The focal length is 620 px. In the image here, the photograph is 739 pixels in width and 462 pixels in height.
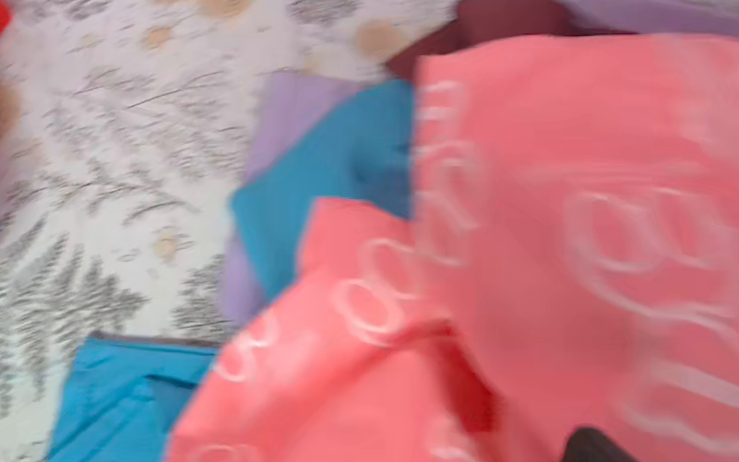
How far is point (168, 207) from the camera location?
0.347 meters

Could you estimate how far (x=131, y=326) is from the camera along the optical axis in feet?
1.076

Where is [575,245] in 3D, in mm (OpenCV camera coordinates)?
(55, 2, 187)

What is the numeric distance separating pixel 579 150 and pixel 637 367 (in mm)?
63

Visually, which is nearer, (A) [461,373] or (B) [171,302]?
(A) [461,373]

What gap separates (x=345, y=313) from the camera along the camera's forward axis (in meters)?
0.262

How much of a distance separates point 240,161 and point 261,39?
3.20 inches

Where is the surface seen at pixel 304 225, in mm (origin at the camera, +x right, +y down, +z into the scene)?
(-35, -4, 325)

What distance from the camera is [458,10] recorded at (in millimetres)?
366

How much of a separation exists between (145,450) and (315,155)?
6.36 inches

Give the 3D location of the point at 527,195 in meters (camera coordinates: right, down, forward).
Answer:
(0.046, -0.012, 0.200)

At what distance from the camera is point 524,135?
0.702 feet

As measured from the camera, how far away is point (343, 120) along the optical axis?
0.345 meters

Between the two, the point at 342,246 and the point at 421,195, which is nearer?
the point at 421,195

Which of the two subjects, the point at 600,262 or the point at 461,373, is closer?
the point at 600,262

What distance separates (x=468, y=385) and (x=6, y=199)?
0.285 meters

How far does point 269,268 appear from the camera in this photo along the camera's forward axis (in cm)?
32.3

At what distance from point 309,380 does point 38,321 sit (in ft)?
0.554

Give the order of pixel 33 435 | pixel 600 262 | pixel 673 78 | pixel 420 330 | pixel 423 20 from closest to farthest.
pixel 600 262
pixel 673 78
pixel 420 330
pixel 33 435
pixel 423 20

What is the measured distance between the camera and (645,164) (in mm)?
198

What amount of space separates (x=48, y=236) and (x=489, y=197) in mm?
261

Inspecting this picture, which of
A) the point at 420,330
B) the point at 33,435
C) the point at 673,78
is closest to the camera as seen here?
the point at 673,78

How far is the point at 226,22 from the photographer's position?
384mm
